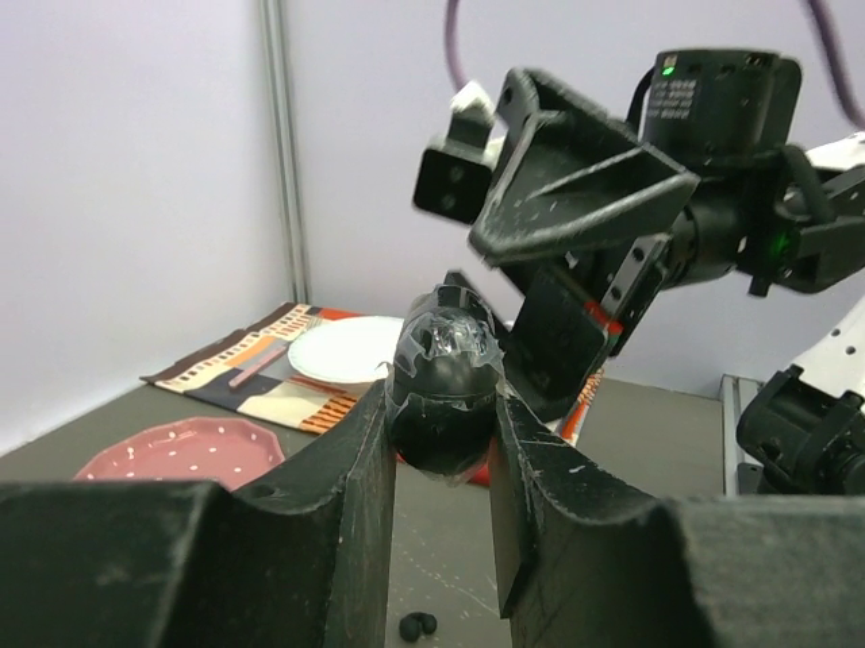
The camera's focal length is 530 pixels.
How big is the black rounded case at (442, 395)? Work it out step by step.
Actual span ≈ 4.6 cm
Opposite edges: (422, 470), (471, 290)
Span in pixels = sqrt((471 - 422)^2 + (470 - 290)^2) = 187 px
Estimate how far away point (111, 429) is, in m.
0.609
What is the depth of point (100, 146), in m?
0.629
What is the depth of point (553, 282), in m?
0.244
